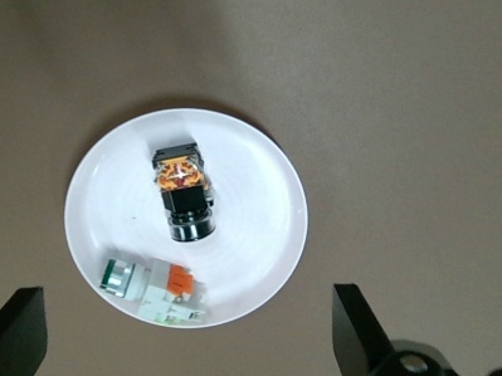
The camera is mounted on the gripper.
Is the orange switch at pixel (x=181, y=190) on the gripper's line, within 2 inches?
Yep
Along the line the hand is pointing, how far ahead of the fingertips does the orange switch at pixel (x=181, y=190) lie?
About 7.2 inches
